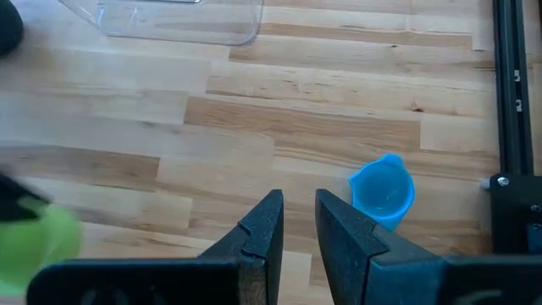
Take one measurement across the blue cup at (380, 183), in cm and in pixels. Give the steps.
Physical size ~ 6.2 cm
Edge pixels: (358, 170), (411, 203)
Size in pixels = sqrt((411 - 358)**2 + (203 - 170)**2) = 62 px
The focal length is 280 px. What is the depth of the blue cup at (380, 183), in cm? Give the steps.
Distance from the camera = focal length * physical size / size in pixels = 280 * 6.2 / 62 = 28.0 cm
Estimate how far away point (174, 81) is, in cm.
35.9
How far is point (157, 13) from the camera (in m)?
0.383
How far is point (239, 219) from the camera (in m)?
0.316
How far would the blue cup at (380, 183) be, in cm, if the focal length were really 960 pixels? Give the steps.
Distance from the camera = focal length * physical size / size in pixels = 960 * 6.2 / 62 = 96.0 cm
